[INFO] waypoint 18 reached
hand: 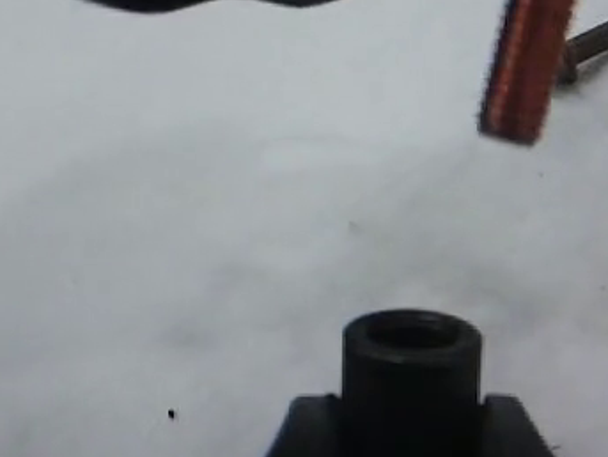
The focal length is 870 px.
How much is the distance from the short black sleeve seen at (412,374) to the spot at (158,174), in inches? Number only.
11.8
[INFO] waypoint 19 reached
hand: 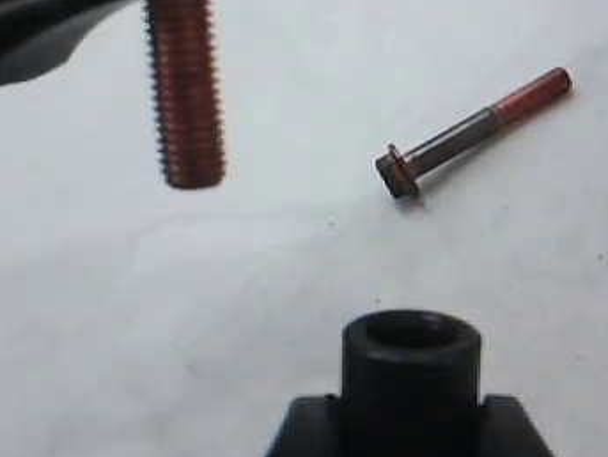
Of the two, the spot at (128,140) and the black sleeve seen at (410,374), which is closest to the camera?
black sleeve seen at (410,374)
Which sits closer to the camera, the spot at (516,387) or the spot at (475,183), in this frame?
spot at (516,387)
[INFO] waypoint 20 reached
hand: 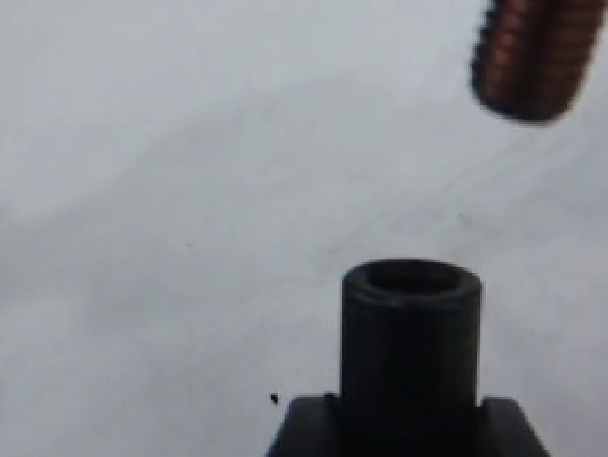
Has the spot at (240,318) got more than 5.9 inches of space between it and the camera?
yes
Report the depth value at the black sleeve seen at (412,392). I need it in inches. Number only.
4.0
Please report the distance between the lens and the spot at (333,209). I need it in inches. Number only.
12.9
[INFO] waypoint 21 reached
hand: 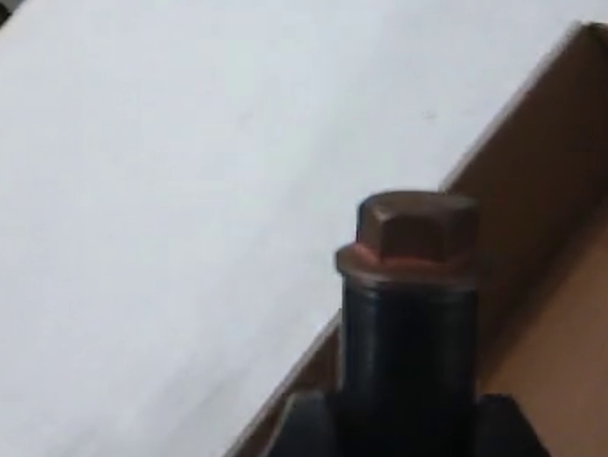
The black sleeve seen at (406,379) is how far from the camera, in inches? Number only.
3.9
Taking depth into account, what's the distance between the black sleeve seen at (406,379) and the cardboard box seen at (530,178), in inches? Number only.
5.6
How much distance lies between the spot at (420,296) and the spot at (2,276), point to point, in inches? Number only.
14.1
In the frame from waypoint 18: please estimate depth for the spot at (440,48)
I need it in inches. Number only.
14.3
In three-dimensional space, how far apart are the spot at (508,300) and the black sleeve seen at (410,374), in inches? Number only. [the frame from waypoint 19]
6.1
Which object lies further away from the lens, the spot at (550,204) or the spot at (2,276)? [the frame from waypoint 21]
spot at (2,276)
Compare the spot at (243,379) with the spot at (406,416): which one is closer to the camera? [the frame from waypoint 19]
spot at (406,416)
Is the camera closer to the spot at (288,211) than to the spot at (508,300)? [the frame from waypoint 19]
no
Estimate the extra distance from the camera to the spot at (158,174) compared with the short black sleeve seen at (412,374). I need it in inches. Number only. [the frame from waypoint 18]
11.3
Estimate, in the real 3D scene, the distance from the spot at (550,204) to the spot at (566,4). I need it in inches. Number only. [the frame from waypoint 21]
3.4
